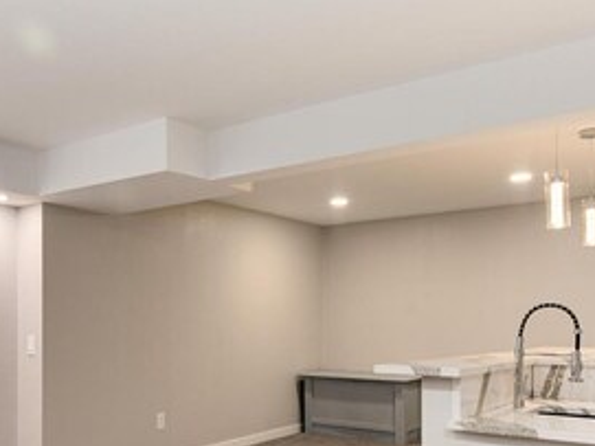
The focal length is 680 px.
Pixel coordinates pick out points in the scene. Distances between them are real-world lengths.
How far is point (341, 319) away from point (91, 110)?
4.80 m

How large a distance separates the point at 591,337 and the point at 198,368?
11.8ft

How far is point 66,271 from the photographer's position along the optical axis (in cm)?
494

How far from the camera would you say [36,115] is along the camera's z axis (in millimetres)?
3918

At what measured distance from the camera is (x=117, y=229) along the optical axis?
213 inches

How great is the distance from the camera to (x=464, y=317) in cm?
732

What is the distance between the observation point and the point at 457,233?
7.48 meters

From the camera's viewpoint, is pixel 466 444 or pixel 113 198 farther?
pixel 113 198

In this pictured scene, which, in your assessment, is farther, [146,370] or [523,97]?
[146,370]

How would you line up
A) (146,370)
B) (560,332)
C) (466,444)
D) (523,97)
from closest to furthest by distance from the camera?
1. (466,444)
2. (523,97)
3. (146,370)
4. (560,332)

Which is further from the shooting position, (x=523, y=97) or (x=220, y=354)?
(x=220, y=354)

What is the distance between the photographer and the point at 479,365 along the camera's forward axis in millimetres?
2725

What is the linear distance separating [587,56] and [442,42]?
24.8 inches

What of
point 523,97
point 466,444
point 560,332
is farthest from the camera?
point 560,332

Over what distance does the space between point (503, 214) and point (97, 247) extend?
4.15 metres

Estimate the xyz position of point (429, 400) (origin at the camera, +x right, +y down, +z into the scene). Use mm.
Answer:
(492, 685, 2619)

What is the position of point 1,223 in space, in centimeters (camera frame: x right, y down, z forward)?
(-221, -1, 484)

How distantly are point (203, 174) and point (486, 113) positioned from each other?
170 centimetres

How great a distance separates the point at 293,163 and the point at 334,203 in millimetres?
2631

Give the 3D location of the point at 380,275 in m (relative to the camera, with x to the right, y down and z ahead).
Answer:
(0.90, 0.62, 7.85)

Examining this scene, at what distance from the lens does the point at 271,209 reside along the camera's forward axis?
7026 millimetres

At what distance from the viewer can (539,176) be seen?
5.90m

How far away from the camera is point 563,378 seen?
11.4 feet
